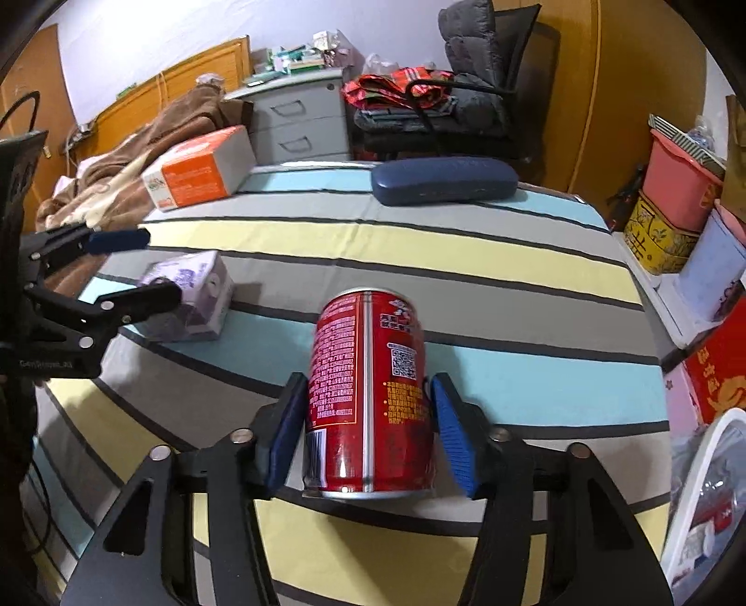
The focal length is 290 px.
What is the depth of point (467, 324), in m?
0.164
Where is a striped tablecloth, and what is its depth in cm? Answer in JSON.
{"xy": [490, 261], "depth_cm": 19.5}
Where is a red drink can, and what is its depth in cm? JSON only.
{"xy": [369, 373], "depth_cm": 10.1}
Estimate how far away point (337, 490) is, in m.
0.080
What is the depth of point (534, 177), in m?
0.699
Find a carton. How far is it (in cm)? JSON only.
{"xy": [201, 303], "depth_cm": 15.6}
